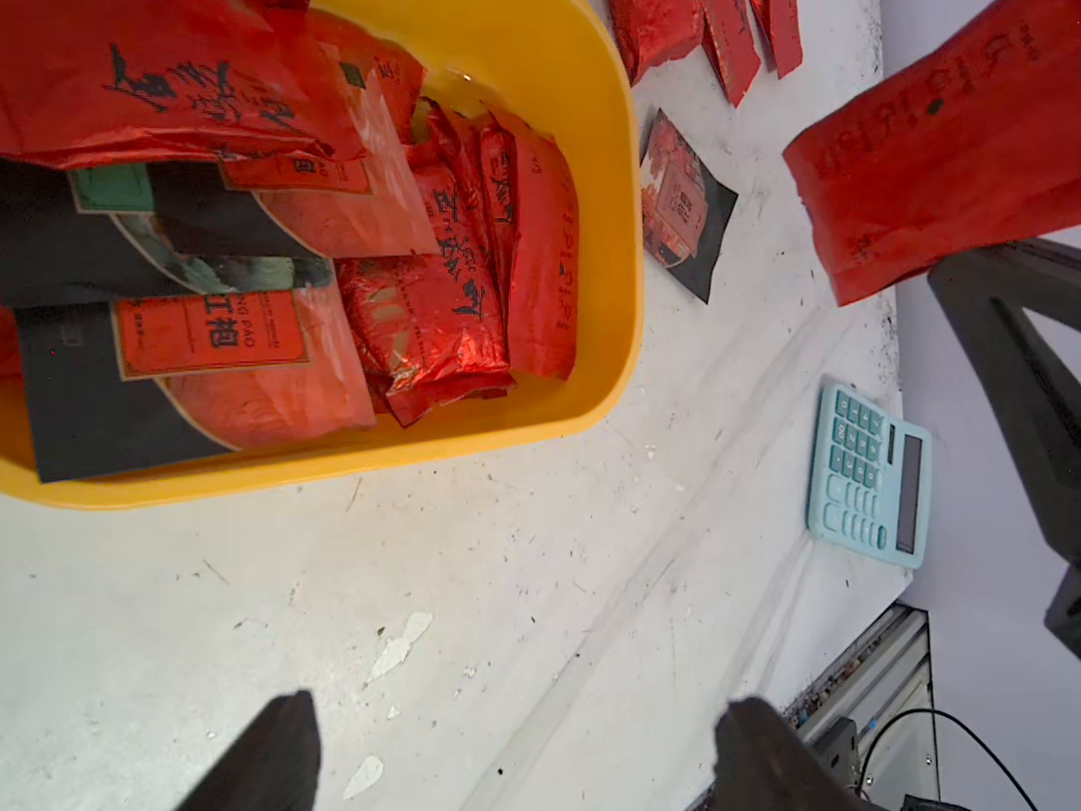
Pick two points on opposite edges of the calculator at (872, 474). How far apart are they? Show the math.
Real size ≈ 11.7 cm
Edge pixels: (862, 552), (881, 410)
Size in the image = √((881 - 862)² + (552 - 410)²) = 143 px
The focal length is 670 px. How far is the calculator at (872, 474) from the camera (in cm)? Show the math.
Depth = focal length · real size / size in the image = 670 · 11.7 / 143 = 54.8 cm
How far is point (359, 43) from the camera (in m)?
0.250
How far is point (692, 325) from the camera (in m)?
0.432
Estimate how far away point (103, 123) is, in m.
0.153
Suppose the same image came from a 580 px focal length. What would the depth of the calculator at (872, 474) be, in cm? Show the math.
Depth = focal length · real size / size in the image = 580 · 11.7 / 143 = 47.5 cm
